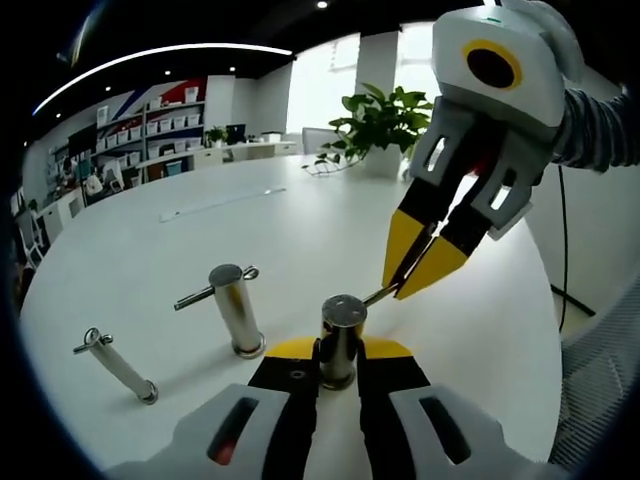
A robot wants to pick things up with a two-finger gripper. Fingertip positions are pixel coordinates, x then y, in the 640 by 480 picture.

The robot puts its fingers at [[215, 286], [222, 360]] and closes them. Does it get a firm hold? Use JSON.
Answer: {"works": true}

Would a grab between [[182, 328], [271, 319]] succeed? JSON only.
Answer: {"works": true}

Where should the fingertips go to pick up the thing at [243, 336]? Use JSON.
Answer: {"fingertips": [[176, 327], [281, 304]]}

